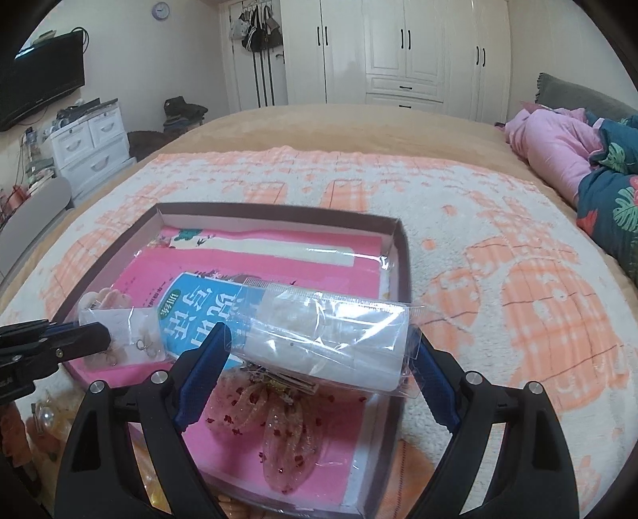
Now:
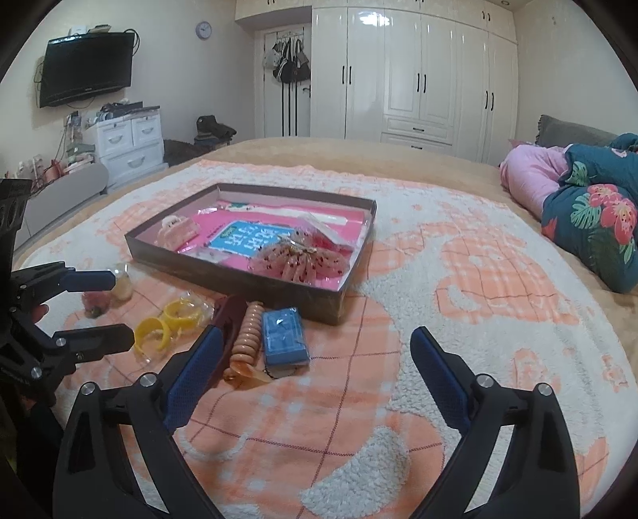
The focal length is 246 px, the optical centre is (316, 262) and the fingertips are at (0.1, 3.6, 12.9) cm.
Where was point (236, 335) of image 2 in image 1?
out of view
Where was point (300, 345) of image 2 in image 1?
out of view
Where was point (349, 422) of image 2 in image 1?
out of view
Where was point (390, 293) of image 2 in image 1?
[443, 431]
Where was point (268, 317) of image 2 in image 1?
out of view
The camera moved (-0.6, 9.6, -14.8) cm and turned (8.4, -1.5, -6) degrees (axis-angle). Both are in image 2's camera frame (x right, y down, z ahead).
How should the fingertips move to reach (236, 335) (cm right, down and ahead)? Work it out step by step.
Match in image 1: out of view, so can't triangulate
Depth ≈ 17.6 cm
Right of the camera ≈ -6.2 cm
Down from the camera ≈ 5.6 cm
From the fingertips = (right, down, depth) − fingertips = (-6.2, 5.6, 17.6) − (0.1, 3.6, 12.9) = (-6.3, 2.0, 4.7) cm
If I closed now, would that point be between the fingertips? no
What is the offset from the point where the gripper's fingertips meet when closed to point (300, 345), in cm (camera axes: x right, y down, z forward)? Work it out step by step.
Match in image 1: out of view, so can't triangulate
Depth ≈ 16.2 cm
Right of the camera ≈ -1.1 cm
Down from the camera ≈ 5.7 cm
From the fingertips = (right, down, depth) − fingertips = (-1.1, 5.7, 16.2) − (0.1, 3.6, 12.9) = (-1.2, 2.1, 3.3) cm
If I closed now, would that point be between the fingertips? no
